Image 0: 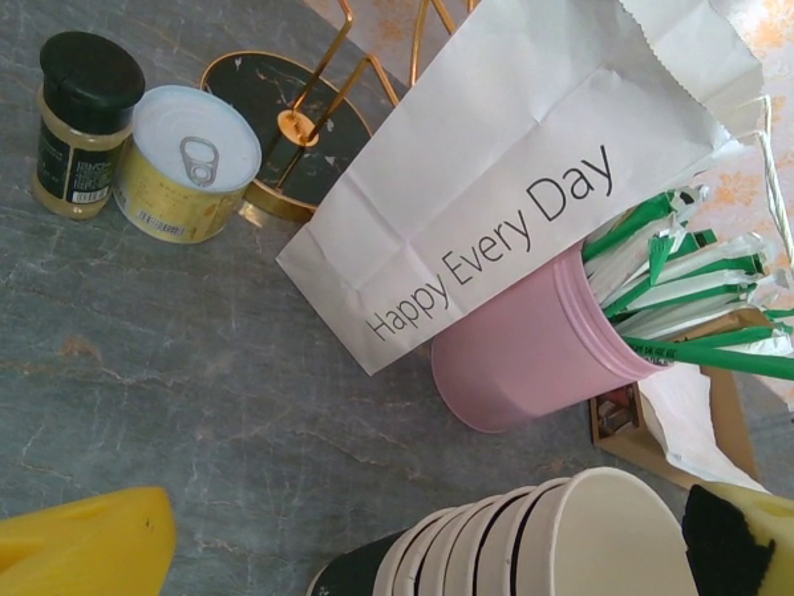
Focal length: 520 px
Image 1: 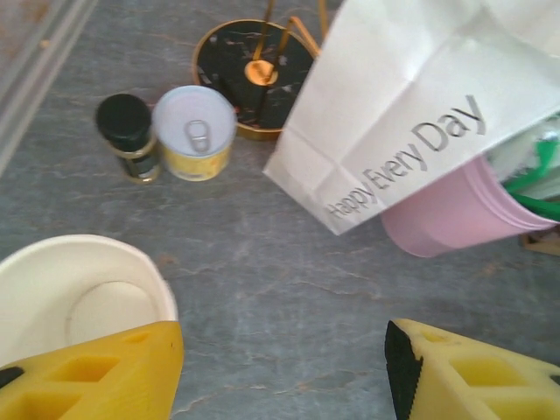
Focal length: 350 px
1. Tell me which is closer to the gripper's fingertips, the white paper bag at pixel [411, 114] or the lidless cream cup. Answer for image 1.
white paper bag
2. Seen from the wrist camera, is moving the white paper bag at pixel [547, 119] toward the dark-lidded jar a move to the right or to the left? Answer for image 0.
left
